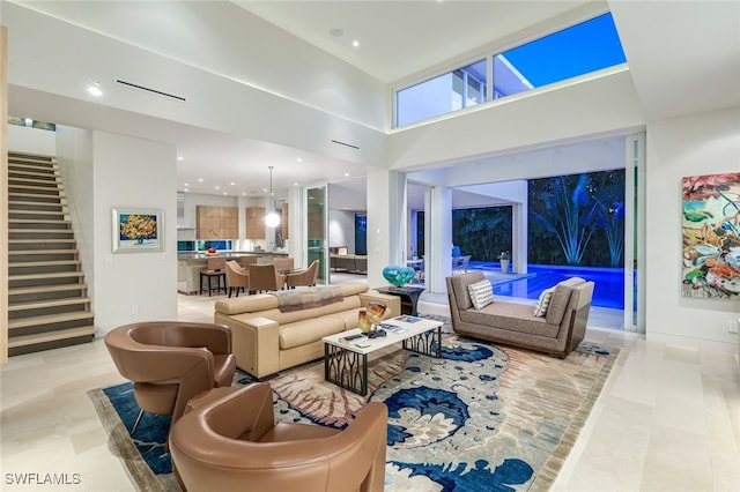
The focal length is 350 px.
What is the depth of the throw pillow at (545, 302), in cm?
418.0
